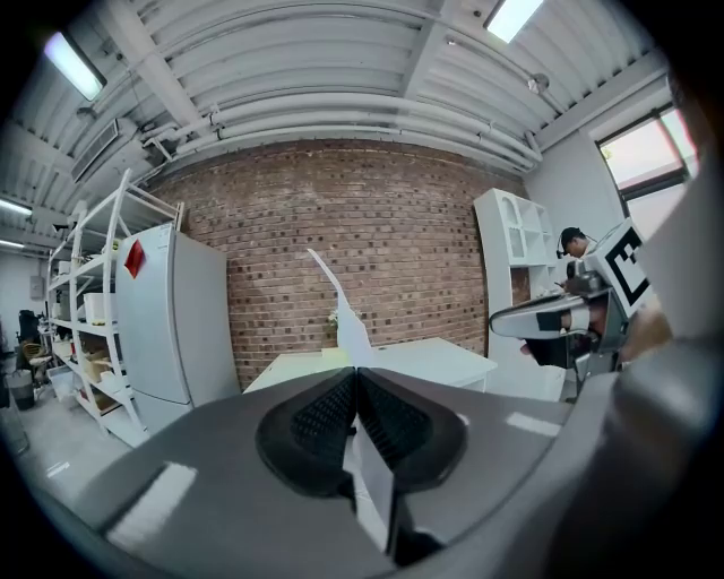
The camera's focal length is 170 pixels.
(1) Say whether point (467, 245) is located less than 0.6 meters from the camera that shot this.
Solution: no
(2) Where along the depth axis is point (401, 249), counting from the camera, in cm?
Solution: approx. 128.9 centimeters
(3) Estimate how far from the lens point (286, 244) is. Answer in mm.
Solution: approx. 1172 millimeters
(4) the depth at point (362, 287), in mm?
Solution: approx. 1234 millimeters
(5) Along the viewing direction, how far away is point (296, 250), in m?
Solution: approx. 1.182 meters
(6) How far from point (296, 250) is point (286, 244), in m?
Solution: approx. 0.089 meters
